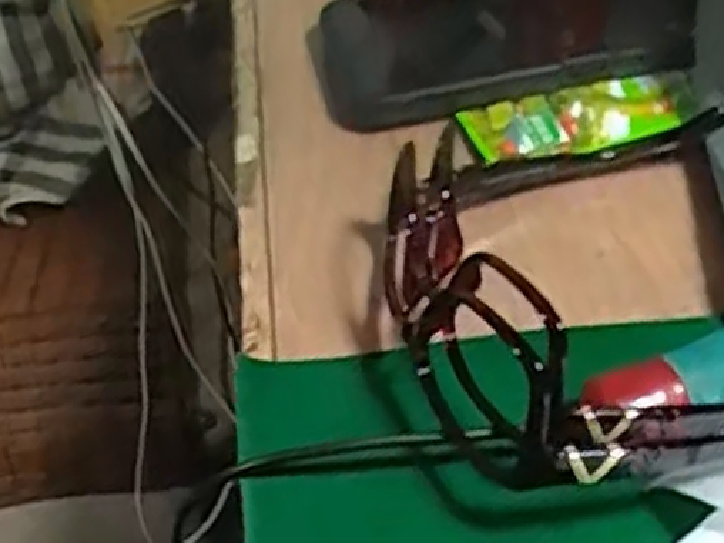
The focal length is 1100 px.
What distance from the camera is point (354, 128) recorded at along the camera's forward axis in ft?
1.509

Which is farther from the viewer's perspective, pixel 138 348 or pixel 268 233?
pixel 138 348

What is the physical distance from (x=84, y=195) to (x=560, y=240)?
2.227 ft

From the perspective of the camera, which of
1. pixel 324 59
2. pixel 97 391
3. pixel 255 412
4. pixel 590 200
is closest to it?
pixel 255 412

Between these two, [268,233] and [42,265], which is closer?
[268,233]

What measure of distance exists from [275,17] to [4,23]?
62.6 cm

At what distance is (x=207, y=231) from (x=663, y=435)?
56.2 cm

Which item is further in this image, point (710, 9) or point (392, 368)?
point (710, 9)

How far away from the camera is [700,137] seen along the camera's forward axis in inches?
17.17

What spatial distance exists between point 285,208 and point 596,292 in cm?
12.9

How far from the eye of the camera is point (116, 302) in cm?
90.8

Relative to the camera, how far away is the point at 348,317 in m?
0.410

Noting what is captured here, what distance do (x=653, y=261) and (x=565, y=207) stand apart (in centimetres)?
4.2

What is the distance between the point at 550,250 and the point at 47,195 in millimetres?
688

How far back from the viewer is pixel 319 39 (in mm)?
518

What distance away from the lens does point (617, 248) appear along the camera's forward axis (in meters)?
0.424

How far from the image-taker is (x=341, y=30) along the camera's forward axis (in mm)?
521

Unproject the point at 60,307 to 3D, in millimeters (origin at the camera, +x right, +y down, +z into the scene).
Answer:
(-249, 30, 919)

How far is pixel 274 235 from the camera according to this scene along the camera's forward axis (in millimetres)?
441

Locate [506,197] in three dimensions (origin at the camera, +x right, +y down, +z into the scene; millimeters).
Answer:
(58, -29, 439)

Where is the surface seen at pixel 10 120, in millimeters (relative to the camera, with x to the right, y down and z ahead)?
(-319, -137, 1015)

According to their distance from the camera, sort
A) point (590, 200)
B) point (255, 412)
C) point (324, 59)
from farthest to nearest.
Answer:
point (324, 59) > point (590, 200) > point (255, 412)

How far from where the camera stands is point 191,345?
0.957 metres
